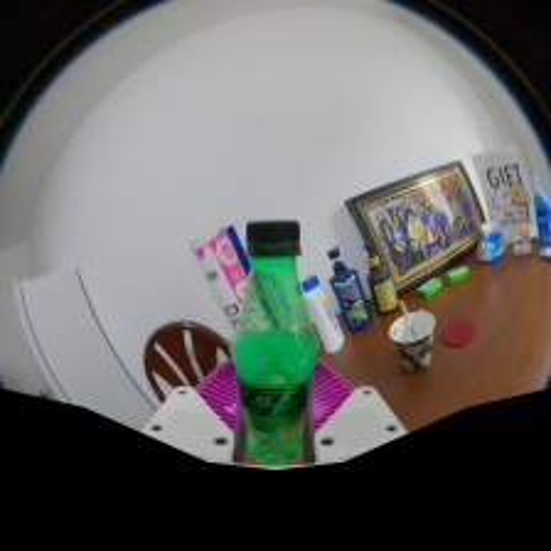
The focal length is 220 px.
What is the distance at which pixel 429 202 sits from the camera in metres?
0.592

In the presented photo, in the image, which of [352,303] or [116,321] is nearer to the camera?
[352,303]

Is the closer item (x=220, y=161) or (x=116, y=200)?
(x=220, y=161)

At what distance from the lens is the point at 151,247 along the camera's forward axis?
0.763 m

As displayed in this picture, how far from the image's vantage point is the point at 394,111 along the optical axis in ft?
1.890

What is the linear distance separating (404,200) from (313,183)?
325 millimetres

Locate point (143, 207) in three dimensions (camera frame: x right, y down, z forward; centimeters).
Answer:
(-54.2, -27.5, 73.2)

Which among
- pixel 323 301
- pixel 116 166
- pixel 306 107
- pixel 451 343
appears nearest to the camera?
pixel 451 343

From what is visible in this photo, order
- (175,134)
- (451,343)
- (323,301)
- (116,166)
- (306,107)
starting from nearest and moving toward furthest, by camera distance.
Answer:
(451,343) → (323,301) → (306,107) → (175,134) → (116,166)

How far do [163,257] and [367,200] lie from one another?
0.770 meters

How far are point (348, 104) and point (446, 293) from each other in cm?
75.3

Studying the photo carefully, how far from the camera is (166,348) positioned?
67.0 centimetres

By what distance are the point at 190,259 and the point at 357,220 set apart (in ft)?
1.970

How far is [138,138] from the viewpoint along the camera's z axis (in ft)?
2.195

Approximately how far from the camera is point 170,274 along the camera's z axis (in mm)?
777

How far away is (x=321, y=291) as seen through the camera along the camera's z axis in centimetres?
52.6

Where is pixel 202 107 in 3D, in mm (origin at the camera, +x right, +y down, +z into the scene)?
(-295, -679, 628)

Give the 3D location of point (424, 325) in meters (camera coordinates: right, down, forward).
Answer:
(0.289, 0.100, 0.337)

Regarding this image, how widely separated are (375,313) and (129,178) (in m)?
1.108

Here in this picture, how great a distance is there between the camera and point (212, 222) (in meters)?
0.724

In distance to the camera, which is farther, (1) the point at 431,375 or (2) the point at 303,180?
(2) the point at 303,180

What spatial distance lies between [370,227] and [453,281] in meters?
0.334

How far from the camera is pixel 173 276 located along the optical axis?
2.554 feet
